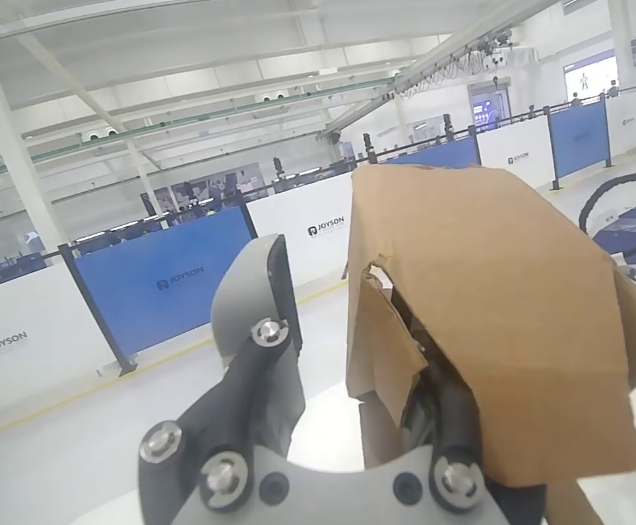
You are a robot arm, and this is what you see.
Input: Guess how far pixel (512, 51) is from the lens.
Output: approx. 5.39 metres
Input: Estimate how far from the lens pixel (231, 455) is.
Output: approx. 0.06 metres
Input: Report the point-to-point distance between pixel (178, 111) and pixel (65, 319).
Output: approx. 3.91 metres
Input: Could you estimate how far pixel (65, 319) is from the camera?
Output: approx. 2.81 metres
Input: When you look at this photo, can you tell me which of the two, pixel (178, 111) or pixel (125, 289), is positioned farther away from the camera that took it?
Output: pixel (178, 111)
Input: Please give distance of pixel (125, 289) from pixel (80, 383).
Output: approx. 0.97 metres
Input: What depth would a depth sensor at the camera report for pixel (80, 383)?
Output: approx. 2.94 metres
